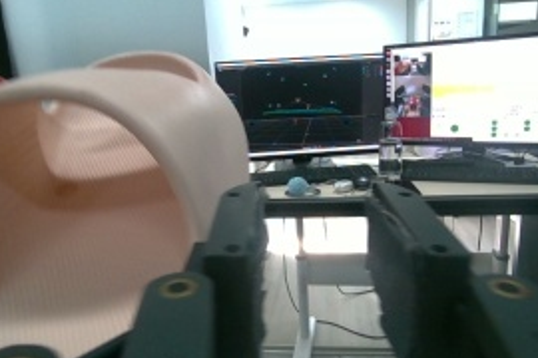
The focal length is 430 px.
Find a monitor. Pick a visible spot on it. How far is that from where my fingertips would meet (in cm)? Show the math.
Where the fingertips would meet: pixel (312, 217), depth ≈ 11.2 cm
Monitor: pixel (305, 98), depth ≈ 160.5 cm
Ahead = object depth − fingertip depth = 160.5 − 11.2 = 149.3 cm
Right of the fingertips ≈ 9.4 cm
Down from the fingertips ≈ -35.5 cm
Distance = √(ahead² + right² + down²) = √(149.3² + 9.4² + (-35.5)²) = 153.8 cm
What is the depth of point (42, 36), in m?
1.542
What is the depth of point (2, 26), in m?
1.343
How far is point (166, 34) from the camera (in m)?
1.526
